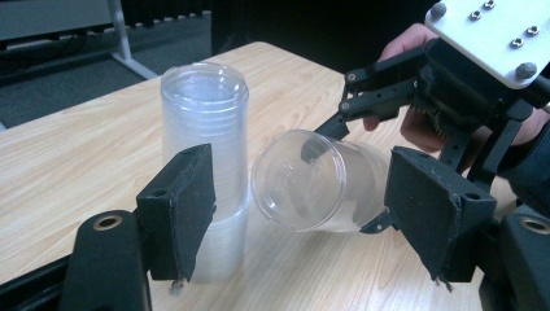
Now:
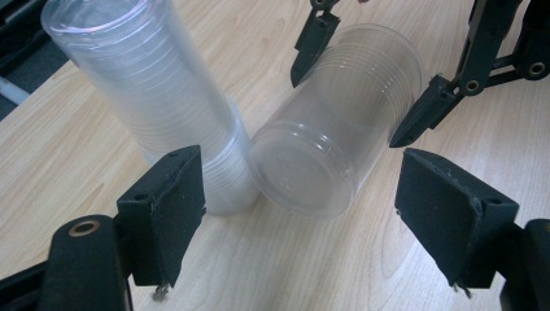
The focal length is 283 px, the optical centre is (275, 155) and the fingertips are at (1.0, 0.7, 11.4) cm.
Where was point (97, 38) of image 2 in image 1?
[193, 105]
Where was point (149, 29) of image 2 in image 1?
[228, 113]
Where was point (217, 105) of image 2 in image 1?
[240, 181]
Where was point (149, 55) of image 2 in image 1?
[218, 128]
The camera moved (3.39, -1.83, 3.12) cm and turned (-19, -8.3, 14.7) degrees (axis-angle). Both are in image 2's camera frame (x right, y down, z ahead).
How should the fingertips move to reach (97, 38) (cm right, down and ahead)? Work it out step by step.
In image 1: (193, 105)
Lens distortion: small
With the camera's turn undone = (193, 105) rotated by (19, 8.3, -14.7) degrees = (206, 23)
Shift in x = 206 - 97 = 109 px
Pixels from centre = 206 - 275 = -69 px
Depth = (focal length * move right - pixels from centre * move ahead) / shift = (283 * 3.39 - (-69) * 3.12) / 109 = (959.37 - (-215.28)) / 109 = 1174.65 / 109 = 10.8 cm
Right of the camera = (x - centre x) * depth / focal length = (97 - 275) * 10.8 / 283 = -6.8 cm
Down from the camera = (y - centre y) * depth / focal length = (38 - 155) * 10.8 / 283 = -4.5 cm
Offset = (right, down, depth) - fingertips = (-6.8, -4.5, 10.8) - (1.0, 0.7, 11.4) = (-7.8, -5.2, -0.6) cm
Between the fingers? no
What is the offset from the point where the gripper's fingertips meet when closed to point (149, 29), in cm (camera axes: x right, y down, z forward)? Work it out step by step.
In image 1: (228, 113)
Lens distortion: small
With the camera's turn undone = (228, 113) rotated by (19, 8.3, -14.7) degrees = (244, 21)
Shift in x = 244 - 149 = 95 px
Pixels from centre = 244 - 275 = -31 px
Depth = (focal length * move right - pixels from centre * move ahead) / shift = (283 * 3.39 - (-31) * 3.12) / 95 = (959.37 - (-96.72)) / 95 = 1056.09 / 95 = 11.1 cm
Right of the camera = (x - centre x) * depth / focal length = (149 - 275) * 11.1 / 283 = -4.9 cm
Down from the camera = (y - centre y) * depth / focal length = (29 - 155) * 11.1 / 283 = -4.9 cm
Offset = (right, down, depth) - fingertips = (-4.9, -4.9, 11.1) - (1.0, 0.7, 11.4) = (-5.9, -5.6, -0.3) cm
Between the fingers? no
